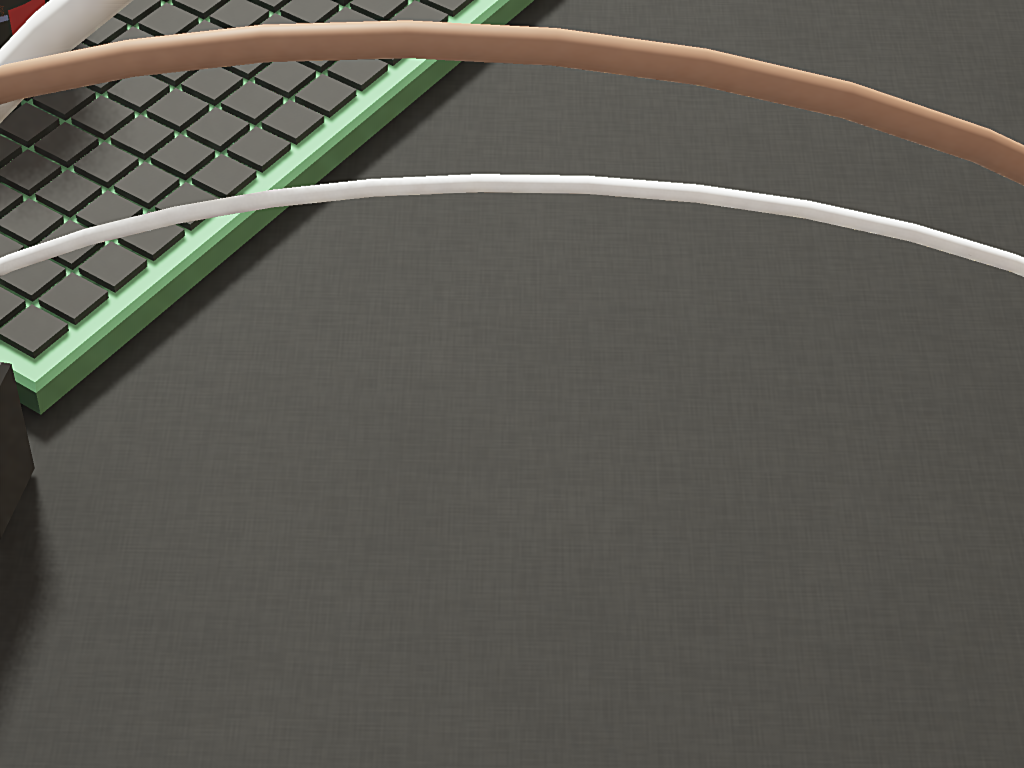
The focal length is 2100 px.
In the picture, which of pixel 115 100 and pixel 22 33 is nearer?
pixel 22 33

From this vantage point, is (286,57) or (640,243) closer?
(286,57)

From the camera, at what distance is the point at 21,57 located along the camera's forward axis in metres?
0.524

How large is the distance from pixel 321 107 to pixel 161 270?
9.7cm

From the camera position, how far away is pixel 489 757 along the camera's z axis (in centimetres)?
58.6

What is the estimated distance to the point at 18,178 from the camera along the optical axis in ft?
2.398

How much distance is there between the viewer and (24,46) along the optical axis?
523 millimetres

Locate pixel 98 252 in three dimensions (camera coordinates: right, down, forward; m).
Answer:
(-0.139, -0.044, 0.705)

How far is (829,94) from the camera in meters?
0.423

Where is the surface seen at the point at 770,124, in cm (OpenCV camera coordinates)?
(9.6, -9.7, 78.4)

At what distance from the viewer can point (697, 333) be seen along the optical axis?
70.6cm

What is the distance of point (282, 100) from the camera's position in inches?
30.14

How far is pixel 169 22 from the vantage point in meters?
0.796

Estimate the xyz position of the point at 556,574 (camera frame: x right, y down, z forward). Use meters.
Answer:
(0.013, 0.057, 0.632)

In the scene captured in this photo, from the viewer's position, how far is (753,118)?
787 millimetres

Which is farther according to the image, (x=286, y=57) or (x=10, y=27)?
(x=10, y=27)

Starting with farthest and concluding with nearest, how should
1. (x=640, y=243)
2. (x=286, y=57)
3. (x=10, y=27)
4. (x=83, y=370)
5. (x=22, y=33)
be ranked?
(x=10, y=27) → (x=640, y=243) → (x=83, y=370) → (x=22, y=33) → (x=286, y=57)

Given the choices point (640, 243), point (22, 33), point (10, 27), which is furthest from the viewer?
point (10, 27)

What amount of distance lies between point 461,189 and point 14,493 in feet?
0.710

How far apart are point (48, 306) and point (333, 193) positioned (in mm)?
216

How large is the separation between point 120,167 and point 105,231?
225 millimetres

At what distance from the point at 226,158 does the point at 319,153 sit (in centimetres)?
3.3
